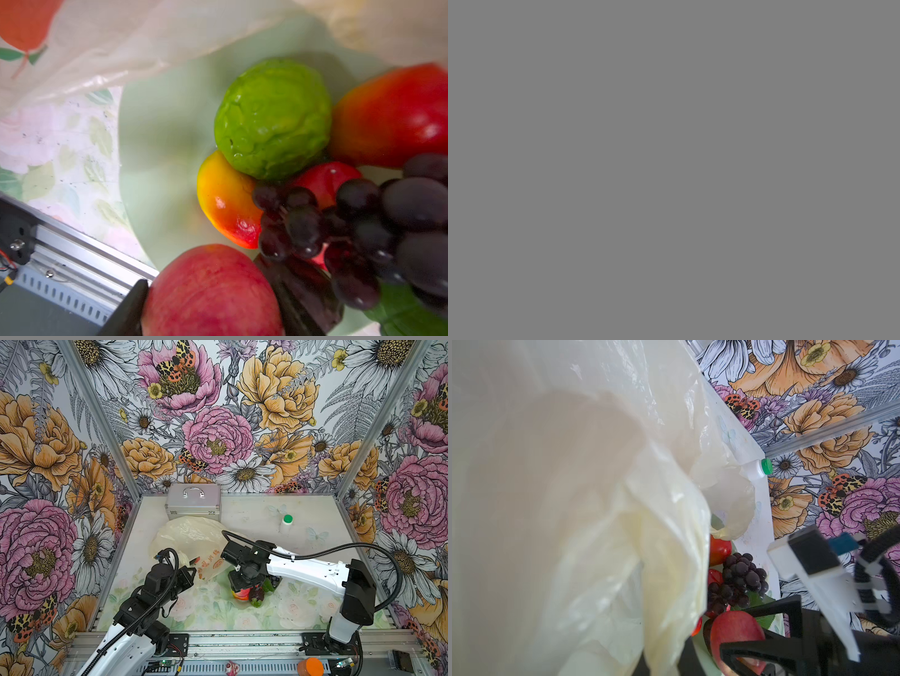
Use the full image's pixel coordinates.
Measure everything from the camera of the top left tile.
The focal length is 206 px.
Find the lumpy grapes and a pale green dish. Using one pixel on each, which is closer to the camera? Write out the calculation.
Lumpy grapes: at (419, 221), depth ≈ 7.1 cm
Pale green dish: at (164, 131), depth ≈ 13.9 cm
Depths: 7.1 < 13.9
Answer: lumpy grapes
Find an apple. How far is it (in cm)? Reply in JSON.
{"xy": [209, 296], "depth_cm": 7.2}
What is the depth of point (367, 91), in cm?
11.2
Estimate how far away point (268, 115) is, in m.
0.106
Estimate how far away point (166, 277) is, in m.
0.081
